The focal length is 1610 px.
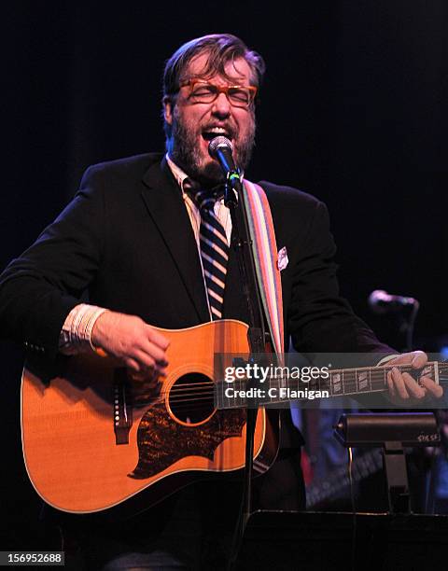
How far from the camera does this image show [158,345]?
5.38 m

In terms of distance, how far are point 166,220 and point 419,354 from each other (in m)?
1.24

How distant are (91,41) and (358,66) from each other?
6.09 ft

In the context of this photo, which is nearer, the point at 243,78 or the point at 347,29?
the point at 243,78

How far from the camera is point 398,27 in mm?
9461

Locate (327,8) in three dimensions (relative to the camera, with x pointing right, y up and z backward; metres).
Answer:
(0.59, 1.59, -9.22)

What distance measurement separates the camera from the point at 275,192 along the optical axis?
6832 millimetres

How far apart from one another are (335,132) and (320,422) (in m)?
1.75

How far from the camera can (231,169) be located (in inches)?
206

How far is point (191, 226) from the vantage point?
638cm

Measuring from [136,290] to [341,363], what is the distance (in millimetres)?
820

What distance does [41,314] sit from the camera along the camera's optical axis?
18.4ft

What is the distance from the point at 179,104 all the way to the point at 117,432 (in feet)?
5.41

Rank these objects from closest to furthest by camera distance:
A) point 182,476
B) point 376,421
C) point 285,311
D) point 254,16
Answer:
point 376,421 < point 182,476 < point 285,311 < point 254,16

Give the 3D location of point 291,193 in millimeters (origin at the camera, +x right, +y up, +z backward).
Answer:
(291, 395, -6906)

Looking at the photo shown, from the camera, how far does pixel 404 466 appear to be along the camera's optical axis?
4.45 metres

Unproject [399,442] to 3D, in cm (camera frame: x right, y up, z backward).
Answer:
(50, -44, -453)

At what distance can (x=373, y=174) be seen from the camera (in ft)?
31.5

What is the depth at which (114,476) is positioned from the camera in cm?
544

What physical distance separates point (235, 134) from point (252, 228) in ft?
1.26

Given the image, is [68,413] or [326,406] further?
[326,406]

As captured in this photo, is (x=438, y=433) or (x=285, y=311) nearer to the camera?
(x=438, y=433)

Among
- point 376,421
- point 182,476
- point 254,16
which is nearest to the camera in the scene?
point 376,421
